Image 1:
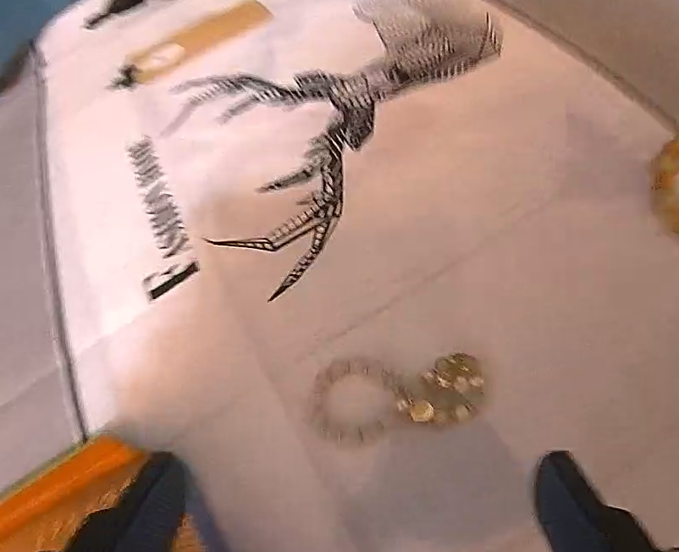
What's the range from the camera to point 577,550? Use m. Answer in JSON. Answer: {"answer_m": 0.077}
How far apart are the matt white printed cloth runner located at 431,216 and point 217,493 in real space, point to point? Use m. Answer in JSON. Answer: {"answer_m": 0.144}
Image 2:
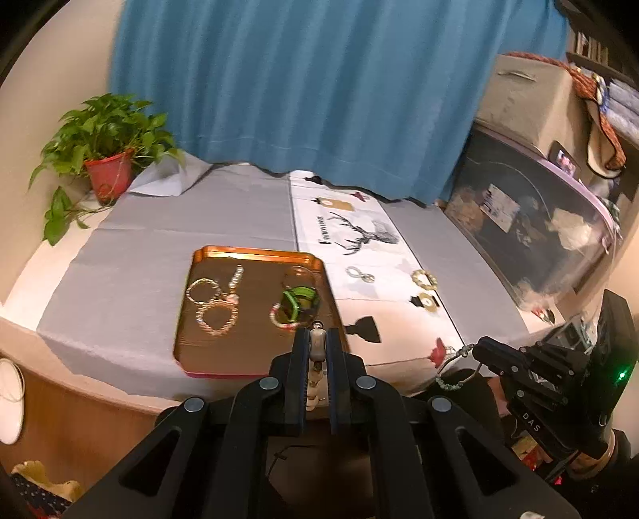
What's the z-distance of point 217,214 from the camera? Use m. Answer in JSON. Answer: {"answer_m": 0.553}
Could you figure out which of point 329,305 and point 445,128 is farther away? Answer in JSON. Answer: {"answer": "point 445,128"}
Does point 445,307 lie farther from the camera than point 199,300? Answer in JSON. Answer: {"answer": true}
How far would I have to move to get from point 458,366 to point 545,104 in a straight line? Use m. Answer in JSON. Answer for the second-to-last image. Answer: {"answer_m": 0.152}
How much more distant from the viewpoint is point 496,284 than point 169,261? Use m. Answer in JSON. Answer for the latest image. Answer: {"answer_m": 0.244}
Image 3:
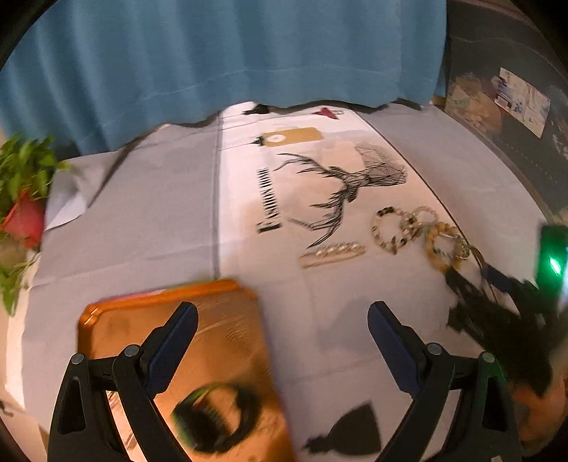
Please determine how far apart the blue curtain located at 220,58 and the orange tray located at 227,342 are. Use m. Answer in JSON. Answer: {"answer_m": 0.537}
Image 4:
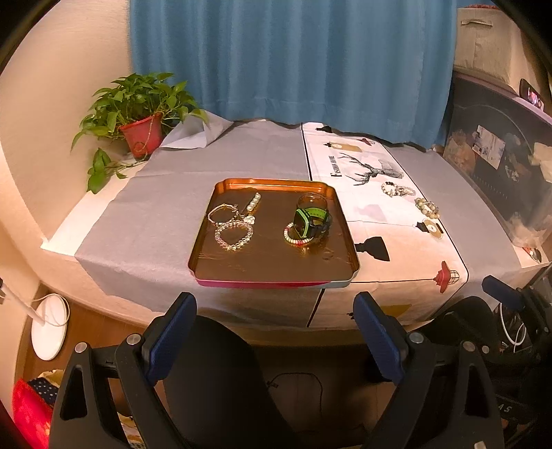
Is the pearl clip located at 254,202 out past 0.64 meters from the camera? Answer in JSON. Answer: {"answer": false}
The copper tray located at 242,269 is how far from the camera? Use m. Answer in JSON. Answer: {"answer_m": 0.310}
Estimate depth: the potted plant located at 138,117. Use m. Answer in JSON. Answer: {"answer_m": 0.500}
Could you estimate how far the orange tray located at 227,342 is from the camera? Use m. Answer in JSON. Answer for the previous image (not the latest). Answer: {"answer_m": 0.183}
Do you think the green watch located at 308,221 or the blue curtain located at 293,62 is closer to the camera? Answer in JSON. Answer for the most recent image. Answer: {"answer": "green watch"}
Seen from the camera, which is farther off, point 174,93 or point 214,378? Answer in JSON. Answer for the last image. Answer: {"answer": "point 174,93"}
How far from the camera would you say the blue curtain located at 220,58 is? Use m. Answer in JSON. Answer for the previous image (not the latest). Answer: {"answer_m": 0.372}
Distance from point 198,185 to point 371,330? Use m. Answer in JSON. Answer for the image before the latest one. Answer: {"answer_m": 0.319}
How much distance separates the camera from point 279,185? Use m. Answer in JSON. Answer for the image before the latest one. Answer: {"answer_m": 0.309}
